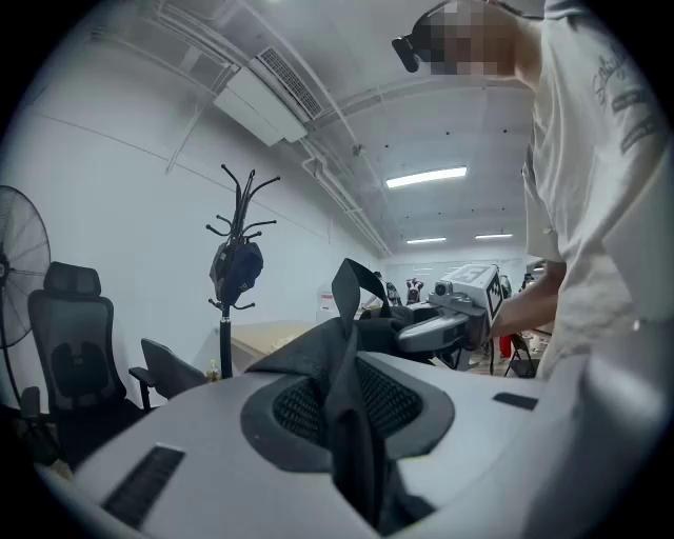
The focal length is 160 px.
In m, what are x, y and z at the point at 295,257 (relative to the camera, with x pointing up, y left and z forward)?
(0.190, 0.635, 2.310)

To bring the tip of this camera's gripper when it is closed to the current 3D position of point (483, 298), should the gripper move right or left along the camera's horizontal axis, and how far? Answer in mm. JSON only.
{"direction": "right", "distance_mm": 192}

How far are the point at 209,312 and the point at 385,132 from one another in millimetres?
3420

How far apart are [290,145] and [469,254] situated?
18.478 ft

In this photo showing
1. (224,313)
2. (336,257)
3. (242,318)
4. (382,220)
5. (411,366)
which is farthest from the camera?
(382,220)

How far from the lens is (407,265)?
528.5 cm

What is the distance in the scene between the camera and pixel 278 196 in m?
2.062

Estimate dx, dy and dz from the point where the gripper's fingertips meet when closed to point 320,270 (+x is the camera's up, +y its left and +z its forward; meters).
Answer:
(0.055, 0.324, 2.750)

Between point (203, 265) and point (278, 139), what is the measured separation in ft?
5.608

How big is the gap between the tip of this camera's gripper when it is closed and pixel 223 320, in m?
0.723

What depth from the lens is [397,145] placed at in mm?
2294

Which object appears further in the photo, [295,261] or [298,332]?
[295,261]

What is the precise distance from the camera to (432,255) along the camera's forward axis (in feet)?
16.080

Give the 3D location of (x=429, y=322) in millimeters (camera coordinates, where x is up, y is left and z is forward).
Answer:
(-67, -116, 181)

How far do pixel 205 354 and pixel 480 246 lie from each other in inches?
263.34

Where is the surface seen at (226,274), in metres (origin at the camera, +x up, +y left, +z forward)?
(-0.018, 0.497, 0.627)

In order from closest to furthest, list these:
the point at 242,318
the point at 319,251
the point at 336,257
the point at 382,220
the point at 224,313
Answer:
the point at 224,313, the point at 242,318, the point at 319,251, the point at 336,257, the point at 382,220

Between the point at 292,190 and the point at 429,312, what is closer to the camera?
the point at 429,312

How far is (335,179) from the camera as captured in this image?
225.9cm

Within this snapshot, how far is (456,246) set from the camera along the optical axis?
14.810 feet

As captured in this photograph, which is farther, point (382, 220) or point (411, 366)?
point (382, 220)

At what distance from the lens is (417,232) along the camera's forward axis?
5.125 meters

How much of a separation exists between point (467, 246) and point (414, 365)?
6.010 meters

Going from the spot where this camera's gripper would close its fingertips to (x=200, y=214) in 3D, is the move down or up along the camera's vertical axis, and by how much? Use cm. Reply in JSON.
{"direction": "up", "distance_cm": 58.0}

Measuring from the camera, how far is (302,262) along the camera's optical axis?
2.440 m

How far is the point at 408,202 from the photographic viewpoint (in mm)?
3841

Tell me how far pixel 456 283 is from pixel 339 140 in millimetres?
3046
